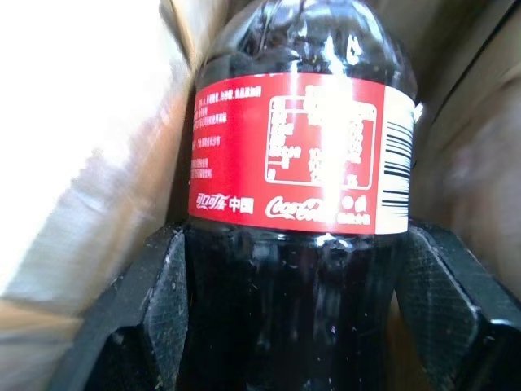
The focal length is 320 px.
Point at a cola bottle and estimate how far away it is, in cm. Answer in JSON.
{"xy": [306, 85], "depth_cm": 6.8}
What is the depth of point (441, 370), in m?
0.067
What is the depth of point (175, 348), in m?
0.074
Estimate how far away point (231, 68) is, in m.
0.074
